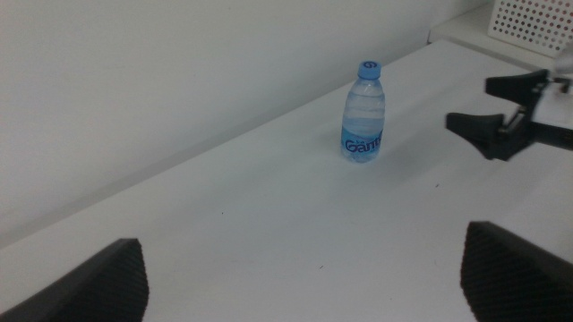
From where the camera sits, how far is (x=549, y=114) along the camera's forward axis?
0.419m

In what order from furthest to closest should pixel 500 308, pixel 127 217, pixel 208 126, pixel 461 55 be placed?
pixel 461 55, pixel 208 126, pixel 127 217, pixel 500 308

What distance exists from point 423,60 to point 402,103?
170 mm

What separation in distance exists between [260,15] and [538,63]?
61.7cm

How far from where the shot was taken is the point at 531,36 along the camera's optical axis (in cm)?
89.1

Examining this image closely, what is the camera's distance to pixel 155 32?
0.561 m

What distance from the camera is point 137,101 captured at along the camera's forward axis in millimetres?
602

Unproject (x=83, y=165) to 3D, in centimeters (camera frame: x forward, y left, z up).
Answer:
(60.4, 30.7, -0.3)

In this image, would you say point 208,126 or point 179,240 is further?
point 208,126

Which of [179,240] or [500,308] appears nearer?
[500,308]

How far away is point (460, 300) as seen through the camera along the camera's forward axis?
1.528 feet

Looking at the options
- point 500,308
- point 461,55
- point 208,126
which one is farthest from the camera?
point 461,55

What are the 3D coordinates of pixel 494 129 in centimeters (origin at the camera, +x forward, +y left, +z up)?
(43.3, -21.7, 3.6)

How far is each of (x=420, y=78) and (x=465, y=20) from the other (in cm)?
33.2

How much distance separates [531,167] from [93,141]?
0.658 metres

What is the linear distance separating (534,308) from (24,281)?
1.901 feet

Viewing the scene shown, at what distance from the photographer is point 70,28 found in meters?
0.492

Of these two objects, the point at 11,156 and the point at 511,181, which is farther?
the point at 511,181

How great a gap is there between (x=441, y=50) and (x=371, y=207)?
0.488m

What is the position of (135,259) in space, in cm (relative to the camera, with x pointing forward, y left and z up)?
(11.3, 4.3, -2.7)

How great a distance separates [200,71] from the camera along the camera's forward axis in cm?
63.9

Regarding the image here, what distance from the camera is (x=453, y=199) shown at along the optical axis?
574mm

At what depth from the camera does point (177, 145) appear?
690 mm
